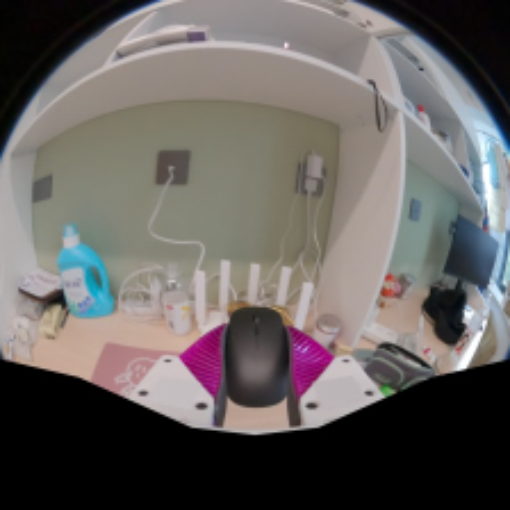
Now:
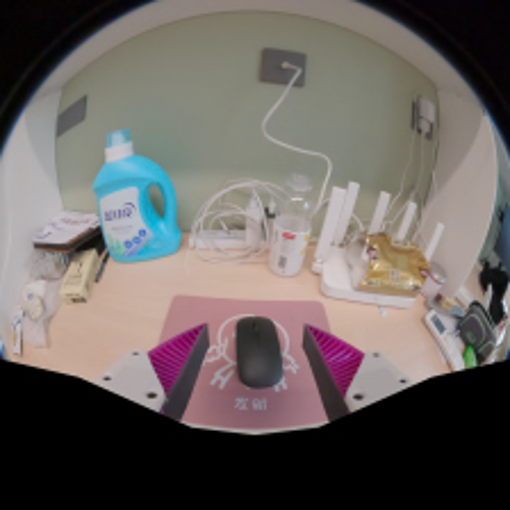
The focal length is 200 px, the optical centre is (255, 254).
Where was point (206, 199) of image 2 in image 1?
[128, 276]
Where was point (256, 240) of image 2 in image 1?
[158, 308]
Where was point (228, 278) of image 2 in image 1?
[140, 334]
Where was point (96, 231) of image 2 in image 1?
[60, 292]
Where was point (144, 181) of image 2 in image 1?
[86, 264]
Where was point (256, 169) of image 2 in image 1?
[158, 255]
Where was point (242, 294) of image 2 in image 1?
[146, 345]
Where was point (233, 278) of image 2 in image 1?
[142, 335]
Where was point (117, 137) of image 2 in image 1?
[69, 230]
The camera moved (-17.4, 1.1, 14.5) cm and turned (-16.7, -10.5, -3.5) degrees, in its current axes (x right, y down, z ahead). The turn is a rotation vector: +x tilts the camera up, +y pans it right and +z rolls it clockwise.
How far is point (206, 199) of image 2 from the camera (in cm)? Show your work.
Match in image 1: (128, 276)
Lens distortion: too large to triangulate
Depth ~ 43.1 cm
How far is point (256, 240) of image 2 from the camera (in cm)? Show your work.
Match in image 1: (158, 308)
Lens distortion: too large to triangulate
Depth ~ 40.1 cm
